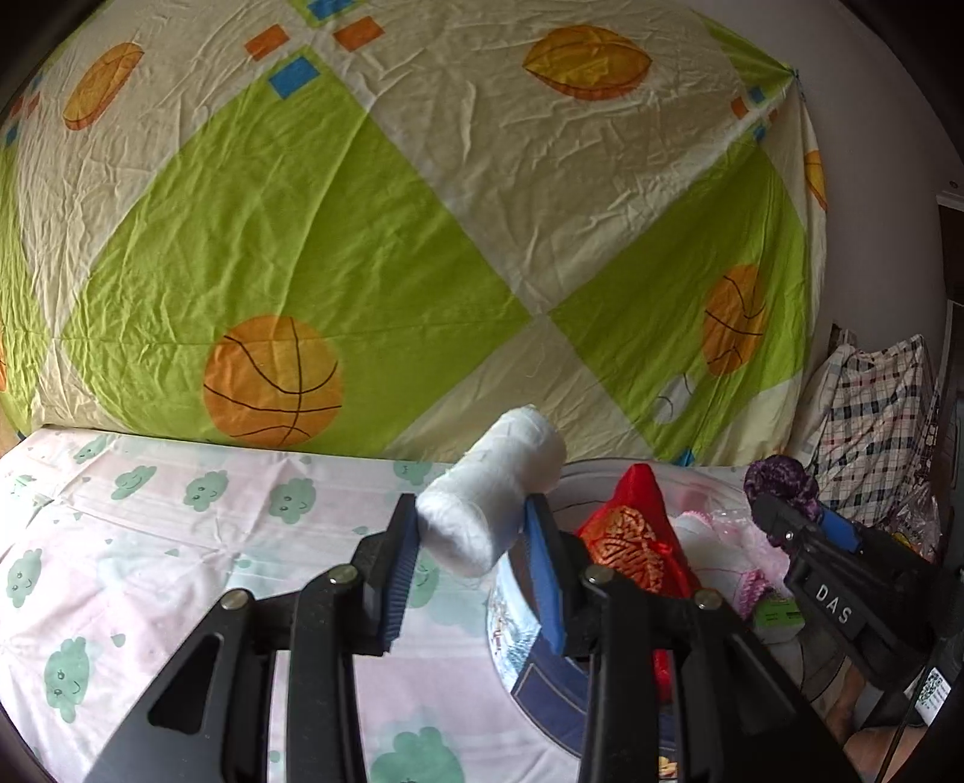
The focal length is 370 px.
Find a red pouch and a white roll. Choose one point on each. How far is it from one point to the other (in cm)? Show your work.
Red pouch: pixel (631, 536), depth ~ 15.6 cm
White roll: pixel (470, 512), depth ~ 10.3 cm
Gap in the image plane ~ 8.2 cm
Depth gap = 15.6 - 10.3 = 5.3 cm
Total distance = sqrt(gap in the image plane**2 + depth gap**2) = sqrt(8.2**2 + 5.3**2) = 9.8 cm
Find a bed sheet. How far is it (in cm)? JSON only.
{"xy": [222, 528], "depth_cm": 23.8}
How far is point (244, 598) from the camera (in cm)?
6.7
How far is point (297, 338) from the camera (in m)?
0.29
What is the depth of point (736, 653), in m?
0.05
